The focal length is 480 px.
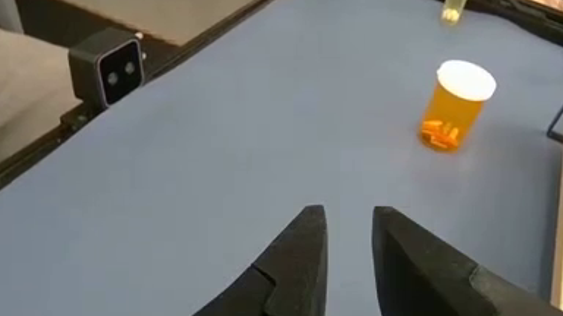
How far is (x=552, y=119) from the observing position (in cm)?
46.5

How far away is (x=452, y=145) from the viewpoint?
40.1 centimetres

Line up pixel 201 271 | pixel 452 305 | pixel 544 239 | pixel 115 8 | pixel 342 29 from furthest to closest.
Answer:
1. pixel 115 8
2. pixel 342 29
3. pixel 544 239
4. pixel 201 271
5. pixel 452 305

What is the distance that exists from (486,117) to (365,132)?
0.13 meters

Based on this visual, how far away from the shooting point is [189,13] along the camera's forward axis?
7.096 feet

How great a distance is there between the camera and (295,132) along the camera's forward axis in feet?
1.33

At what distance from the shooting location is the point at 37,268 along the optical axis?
0.29m

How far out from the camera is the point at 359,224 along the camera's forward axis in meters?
0.34

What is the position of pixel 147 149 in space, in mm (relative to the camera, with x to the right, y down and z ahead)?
(-101, -6, 371)

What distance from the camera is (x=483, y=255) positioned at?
337 mm

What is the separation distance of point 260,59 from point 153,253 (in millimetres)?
236

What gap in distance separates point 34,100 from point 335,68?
33.5cm

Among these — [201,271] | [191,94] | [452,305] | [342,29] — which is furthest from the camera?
[342,29]

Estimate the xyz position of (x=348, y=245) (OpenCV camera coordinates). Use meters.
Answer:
(0.047, 0.060, 0.331)

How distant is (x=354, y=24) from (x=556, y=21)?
0.936 feet

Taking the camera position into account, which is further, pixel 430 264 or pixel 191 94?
pixel 191 94

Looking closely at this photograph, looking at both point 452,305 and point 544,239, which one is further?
point 544,239

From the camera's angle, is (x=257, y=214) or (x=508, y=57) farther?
(x=508, y=57)

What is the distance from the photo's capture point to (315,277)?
73 mm

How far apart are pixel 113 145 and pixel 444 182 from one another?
26.3 centimetres

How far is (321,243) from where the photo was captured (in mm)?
85

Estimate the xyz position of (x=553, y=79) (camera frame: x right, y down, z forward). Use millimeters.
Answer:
(308, -89, 517)

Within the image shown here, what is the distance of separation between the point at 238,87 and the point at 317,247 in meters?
0.37
